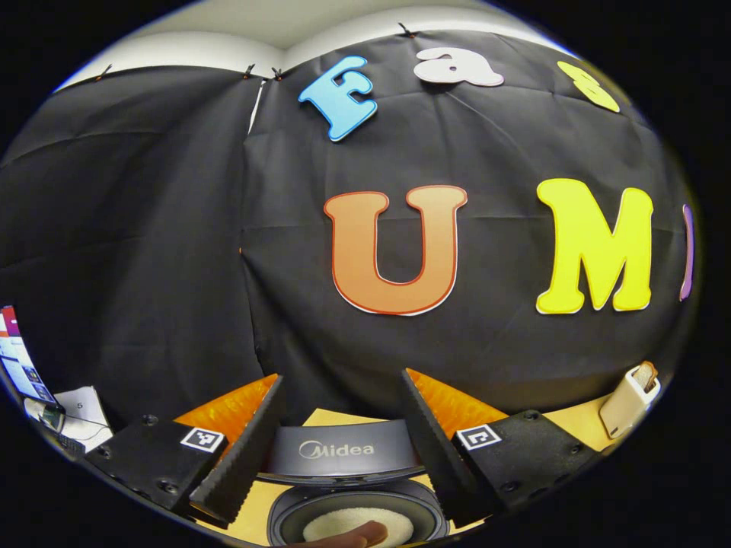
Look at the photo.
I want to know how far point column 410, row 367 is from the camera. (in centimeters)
47.0 centimeters.
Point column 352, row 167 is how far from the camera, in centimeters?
50.4 centimeters.
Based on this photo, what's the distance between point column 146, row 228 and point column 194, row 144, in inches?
12.3 inches.
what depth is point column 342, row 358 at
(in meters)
0.531 meters.
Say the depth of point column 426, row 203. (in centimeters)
44.9 centimeters.
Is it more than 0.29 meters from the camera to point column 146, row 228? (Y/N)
Y.
